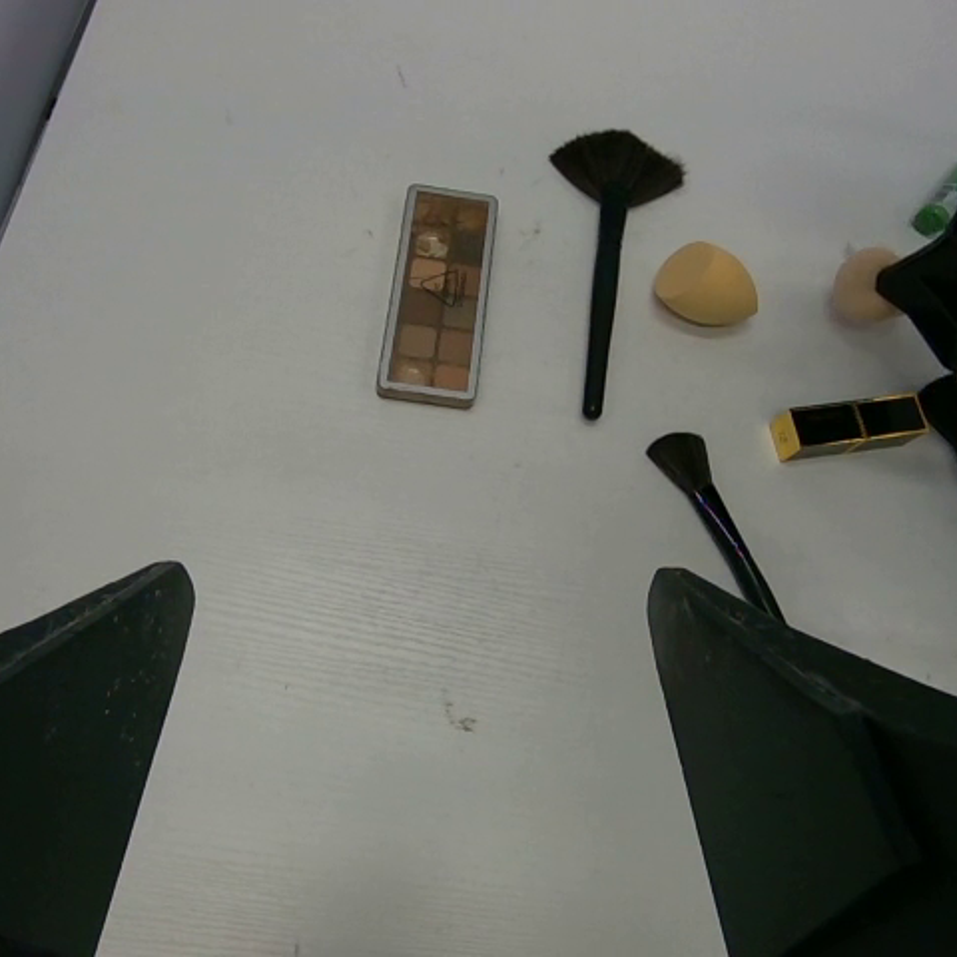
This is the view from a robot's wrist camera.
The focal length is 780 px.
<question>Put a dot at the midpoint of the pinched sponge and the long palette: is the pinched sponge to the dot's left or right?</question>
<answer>right</answer>
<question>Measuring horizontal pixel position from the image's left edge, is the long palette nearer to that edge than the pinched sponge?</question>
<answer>yes</answer>
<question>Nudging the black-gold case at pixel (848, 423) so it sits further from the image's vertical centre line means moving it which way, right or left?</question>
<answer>right</answer>
